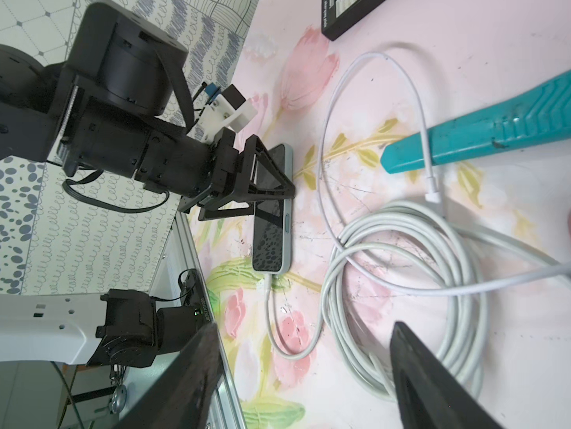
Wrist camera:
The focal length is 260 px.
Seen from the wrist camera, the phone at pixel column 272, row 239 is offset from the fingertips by 0.036 metres to the left.
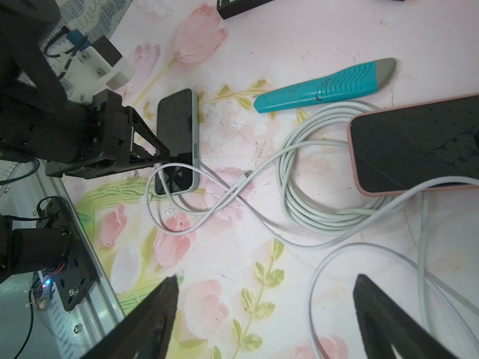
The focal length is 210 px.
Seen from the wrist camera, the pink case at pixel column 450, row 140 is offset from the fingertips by 0.163 metres to the right.
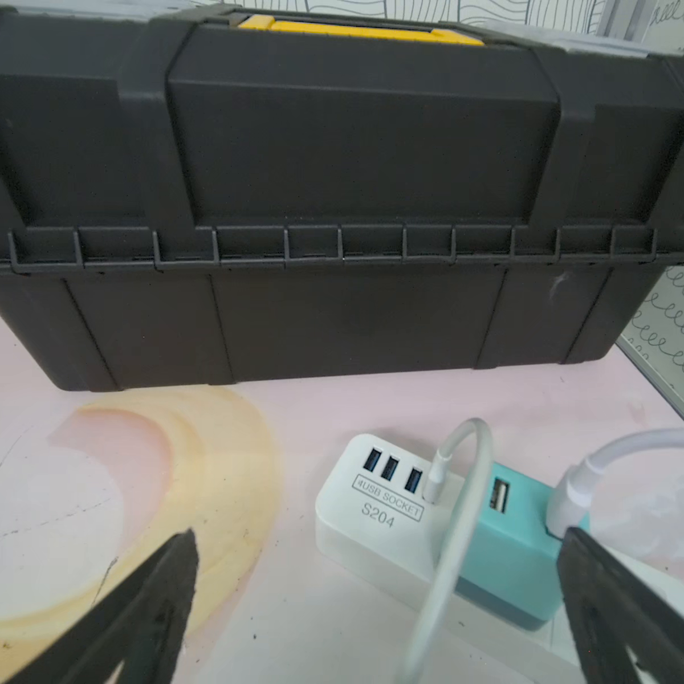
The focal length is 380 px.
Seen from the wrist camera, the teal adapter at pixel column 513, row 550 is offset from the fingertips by 0.044 metres to the right.
